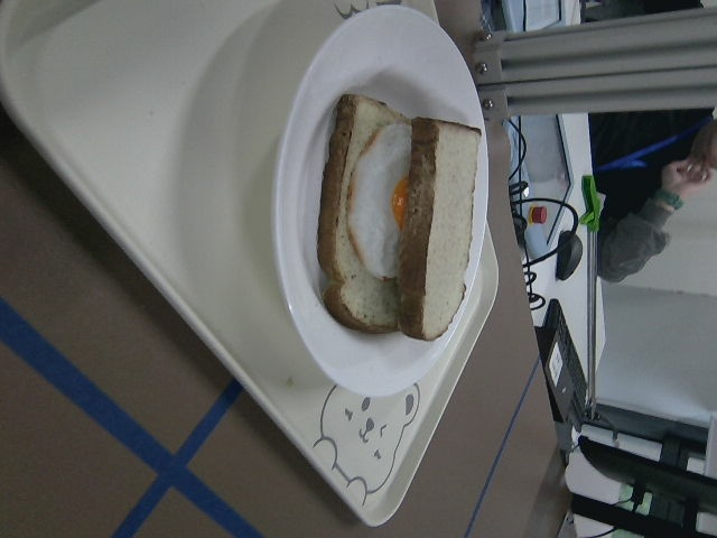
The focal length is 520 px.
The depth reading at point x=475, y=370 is 519 mm.
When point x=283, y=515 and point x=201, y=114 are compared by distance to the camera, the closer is point x=201, y=114.
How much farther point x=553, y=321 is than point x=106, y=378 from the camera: 814 mm.
